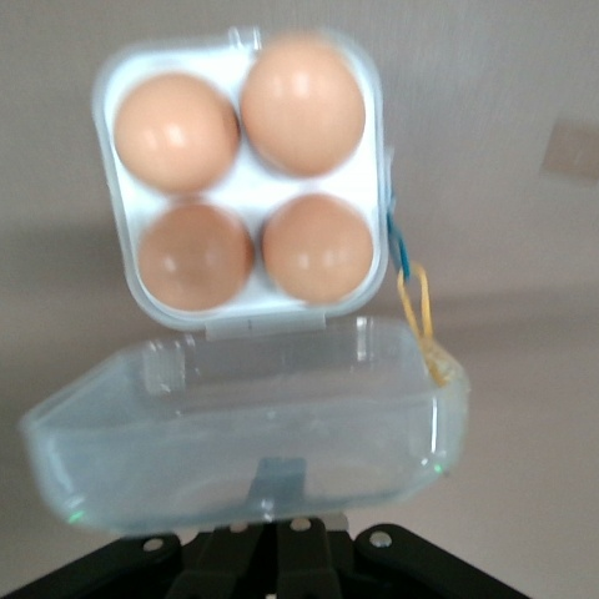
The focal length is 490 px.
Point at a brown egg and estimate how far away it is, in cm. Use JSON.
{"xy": [302, 105], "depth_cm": 14.9}
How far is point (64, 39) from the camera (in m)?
0.189
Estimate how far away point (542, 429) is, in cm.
26.4
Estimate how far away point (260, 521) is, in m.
0.120
